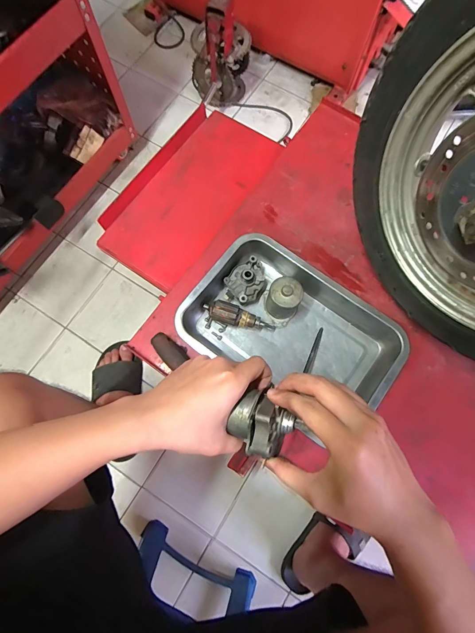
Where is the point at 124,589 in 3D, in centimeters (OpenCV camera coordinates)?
(-13.1, 31.7, 38.0)

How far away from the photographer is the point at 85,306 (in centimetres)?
87.0

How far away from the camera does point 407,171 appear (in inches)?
16.76

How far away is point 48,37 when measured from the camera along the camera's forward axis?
611 mm

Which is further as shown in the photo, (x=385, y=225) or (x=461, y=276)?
(x=385, y=225)

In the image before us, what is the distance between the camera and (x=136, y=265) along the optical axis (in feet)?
1.871

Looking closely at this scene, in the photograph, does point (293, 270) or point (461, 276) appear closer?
point (461, 276)

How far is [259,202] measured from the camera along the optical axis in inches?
22.79

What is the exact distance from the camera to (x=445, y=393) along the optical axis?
0.497 metres

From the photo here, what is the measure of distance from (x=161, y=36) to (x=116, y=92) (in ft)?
1.693

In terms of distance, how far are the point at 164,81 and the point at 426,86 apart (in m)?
0.993

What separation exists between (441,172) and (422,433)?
14.09 inches

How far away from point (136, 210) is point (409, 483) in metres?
0.553

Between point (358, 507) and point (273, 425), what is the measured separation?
9.2 cm

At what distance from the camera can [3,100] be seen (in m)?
0.596

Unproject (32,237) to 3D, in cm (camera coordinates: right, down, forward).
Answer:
(-49.9, -19.2, 79.6)

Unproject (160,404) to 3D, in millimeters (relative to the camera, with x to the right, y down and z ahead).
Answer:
(-68, 78, 287)

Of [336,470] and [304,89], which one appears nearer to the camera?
[336,470]

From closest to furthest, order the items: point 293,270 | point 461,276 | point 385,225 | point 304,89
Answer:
point 461,276 → point 385,225 → point 293,270 → point 304,89

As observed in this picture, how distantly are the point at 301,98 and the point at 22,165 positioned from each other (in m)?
0.848

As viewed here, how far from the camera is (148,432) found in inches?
10.97

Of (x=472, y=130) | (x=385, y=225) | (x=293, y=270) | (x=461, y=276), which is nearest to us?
(x=472, y=130)

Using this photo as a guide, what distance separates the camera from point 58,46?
24.74 inches
